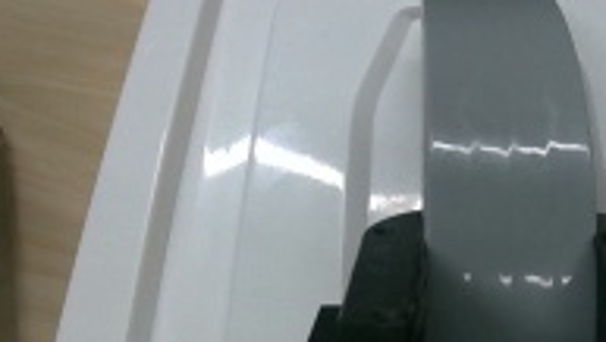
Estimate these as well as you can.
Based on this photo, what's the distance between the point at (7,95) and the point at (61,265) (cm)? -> 9.3 centimeters
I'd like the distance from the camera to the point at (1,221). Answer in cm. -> 27.8 centimeters
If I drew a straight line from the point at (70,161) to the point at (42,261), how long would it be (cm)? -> 4.3 centimeters
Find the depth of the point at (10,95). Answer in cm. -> 31.9 centimeters
